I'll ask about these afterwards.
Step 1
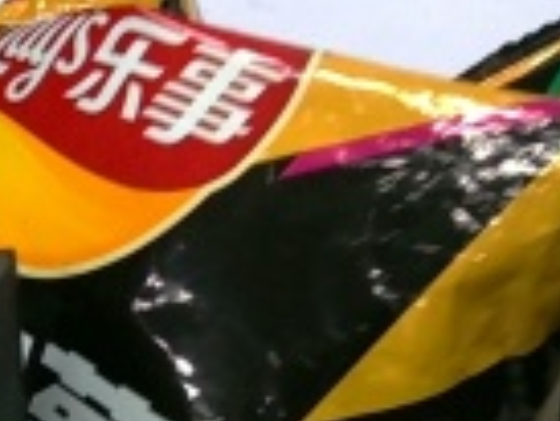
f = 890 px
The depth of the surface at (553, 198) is 8.9 cm.
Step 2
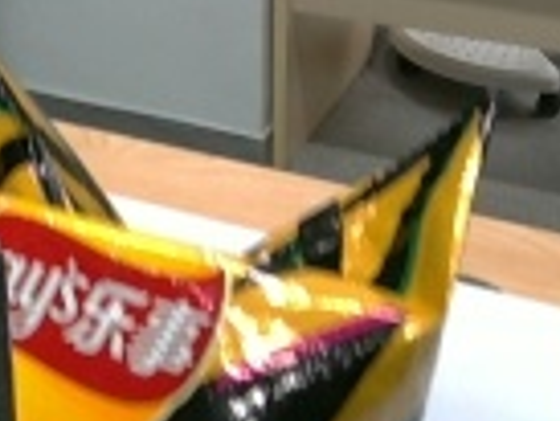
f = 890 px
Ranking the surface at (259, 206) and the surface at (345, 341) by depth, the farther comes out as the surface at (259, 206).
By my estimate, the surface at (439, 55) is 192.5 cm from the camera.
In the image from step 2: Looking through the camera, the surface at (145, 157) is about 56.6 cm away.
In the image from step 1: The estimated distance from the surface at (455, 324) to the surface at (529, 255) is 1.0 cm.
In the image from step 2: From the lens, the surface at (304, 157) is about 176.0 cm away.
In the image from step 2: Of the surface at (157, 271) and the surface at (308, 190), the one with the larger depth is the surface at (308, 190).
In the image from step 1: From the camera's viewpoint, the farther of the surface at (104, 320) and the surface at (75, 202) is the surface at (75, 202).
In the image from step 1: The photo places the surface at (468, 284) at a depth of 8.6 cm.
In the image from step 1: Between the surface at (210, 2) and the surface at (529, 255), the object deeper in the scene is the surface at (210, 2).
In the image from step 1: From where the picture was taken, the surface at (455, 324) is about 8.7 cm away.
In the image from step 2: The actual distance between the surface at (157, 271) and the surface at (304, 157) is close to 161.2 cm.
